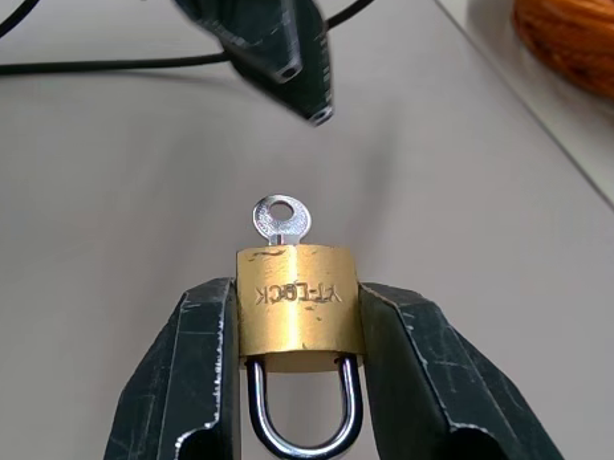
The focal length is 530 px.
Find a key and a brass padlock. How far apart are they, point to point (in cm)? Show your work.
Key: at (279, 216), depth ≈ 11.3 cm
Brass padlock: at (295, 306), depth ≈ 9.7 cm
Gap across the image ≈ 1.8 cm
Depth gap = 11.3 - 9.7 = 1.6 cm
Distance = √(gap across the image² + depth gap²) = √(1.8² + 1.6²) = 2.4 cm
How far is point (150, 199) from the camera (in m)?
0.250
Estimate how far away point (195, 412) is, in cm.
6.3
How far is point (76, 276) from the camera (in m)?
0.221
